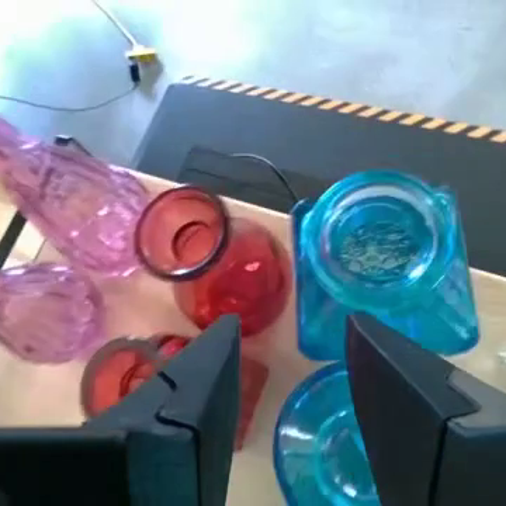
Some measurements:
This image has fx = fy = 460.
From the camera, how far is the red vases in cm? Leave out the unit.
18.4
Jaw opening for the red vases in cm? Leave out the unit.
5.6
